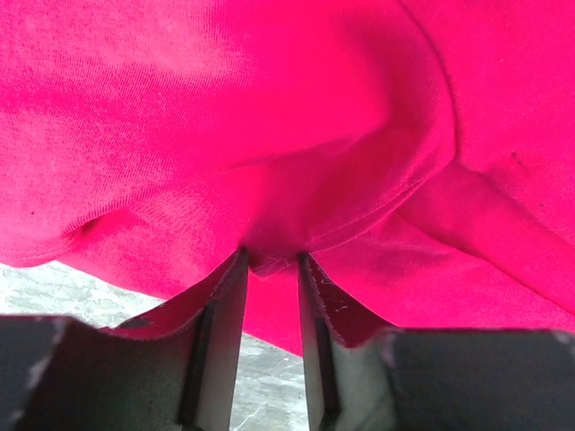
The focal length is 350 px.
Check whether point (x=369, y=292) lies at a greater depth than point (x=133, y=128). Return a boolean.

true

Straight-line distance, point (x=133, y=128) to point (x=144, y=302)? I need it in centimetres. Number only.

11.2

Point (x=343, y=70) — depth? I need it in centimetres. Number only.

9.8

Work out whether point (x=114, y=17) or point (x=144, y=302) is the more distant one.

point (x=144, y=302)

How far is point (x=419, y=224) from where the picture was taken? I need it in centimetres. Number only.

13.8

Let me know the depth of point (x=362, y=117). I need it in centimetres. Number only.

10.6

